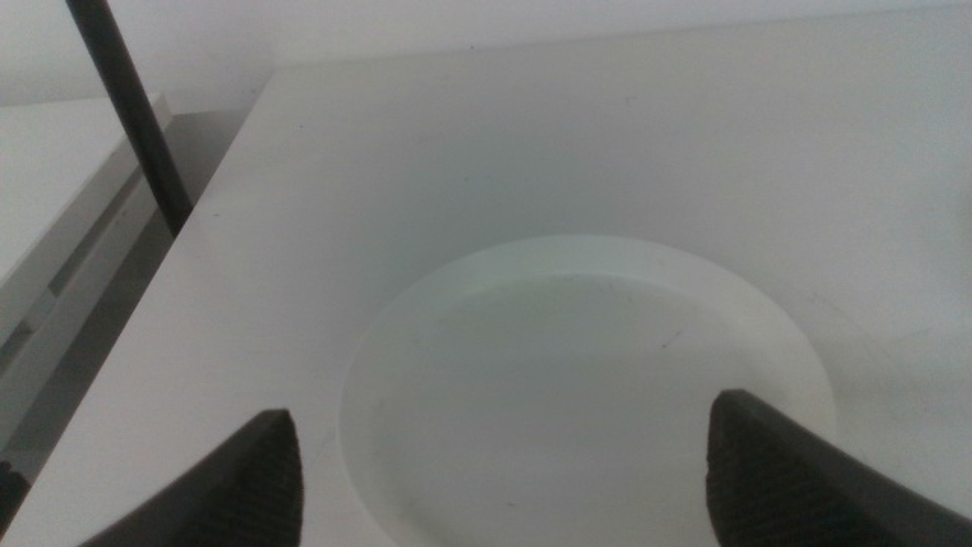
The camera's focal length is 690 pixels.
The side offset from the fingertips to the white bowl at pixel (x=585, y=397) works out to 0.037 m right.
